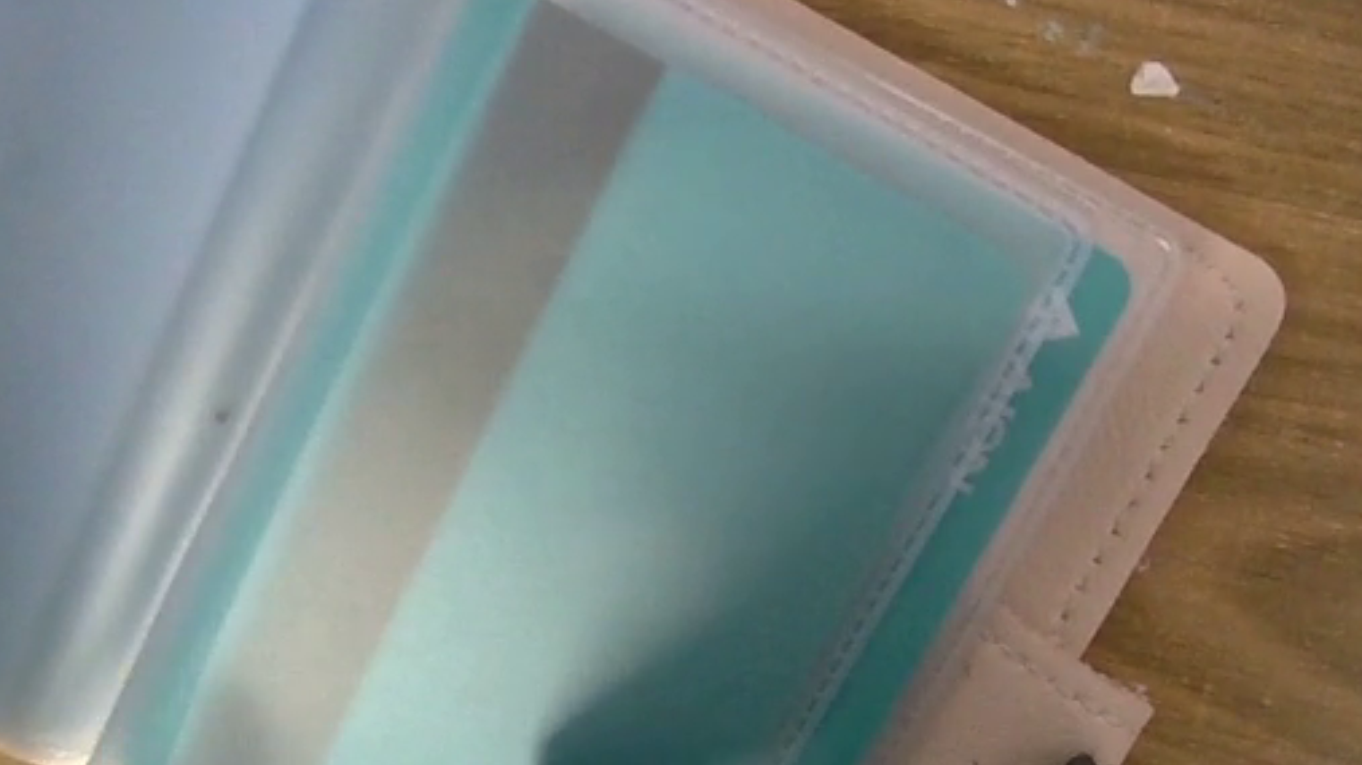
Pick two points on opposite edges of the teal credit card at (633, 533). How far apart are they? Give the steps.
Actual span: about 6.5 cm
Edges: (298, 344), (904, 686)
Apparent span = sqrt((904 - 298)^2 + (686 - 344)^2) = 696 px
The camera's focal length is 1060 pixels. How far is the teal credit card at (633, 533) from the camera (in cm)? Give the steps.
Distance from the camera = focal length * actual span / apparent span = 1060 * 6.5 / 696 = 9.9 cm
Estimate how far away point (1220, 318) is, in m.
0.096
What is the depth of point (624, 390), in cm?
9.3
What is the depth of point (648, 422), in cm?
9.3
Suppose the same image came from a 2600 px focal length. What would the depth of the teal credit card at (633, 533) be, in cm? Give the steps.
Distance from the camera = focal length * actual span / apparent span = 2600 * 6.5 / 696 = 24.3 cm
